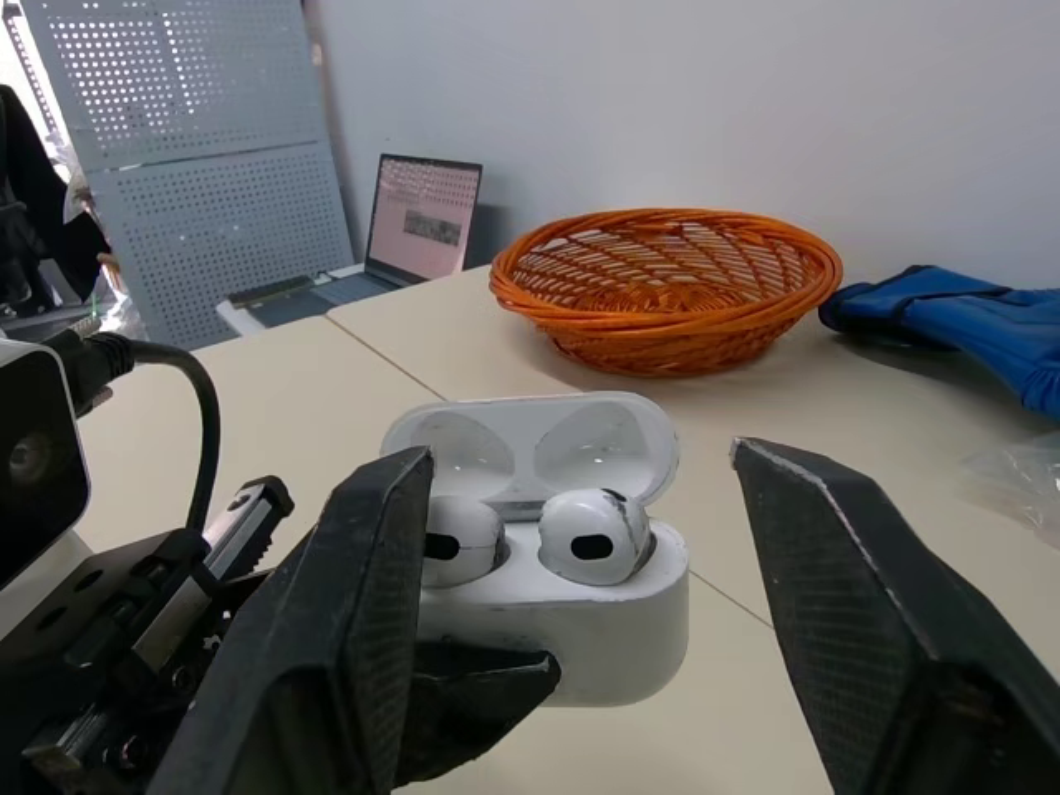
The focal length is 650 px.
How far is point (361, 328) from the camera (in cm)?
67.3
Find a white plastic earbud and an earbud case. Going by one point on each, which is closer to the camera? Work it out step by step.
White plastic earbud: at (593, 530), depth ≈ 11.7 cm
Earbud case: at (505, 454), depth ≈ 13.9 cm
Compare the depths: 11.7 < 13.9
Answer: white plastic earbud
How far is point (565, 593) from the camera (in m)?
0.118
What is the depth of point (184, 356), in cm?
18.0
